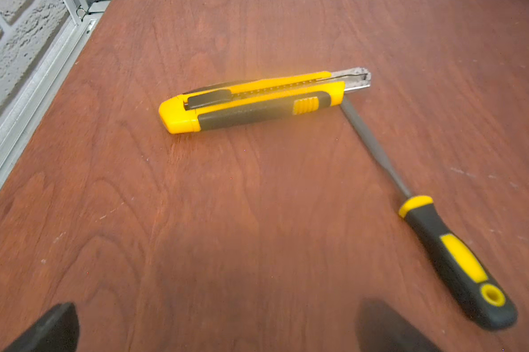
Question: If objects were handed over in order from the top of the image to the bottom, which of the yellow-and-black knife seen at (x=237, y=102) or the yellow-and-black screwdriver seen at (x=481, y=297) would be handed over first?
Answer: the yellow-and-black knife

Question: Flicking between left and right images of a stereo camera here, which would appear to jump less: the yellow-and-black knife seen at (x=237, y=102) or the yellow-and-black screwdriver seen at (x=481, y=297)?
Answer: the yellow-and-black knife

Question: If this photo were flipped top-to-bottom, which side of the yellow-and-black screwdriver seen at (x=481, y=297) would the yellow-and-black knife seen at (x=237, y=102) be on: left or right?
Answer: left

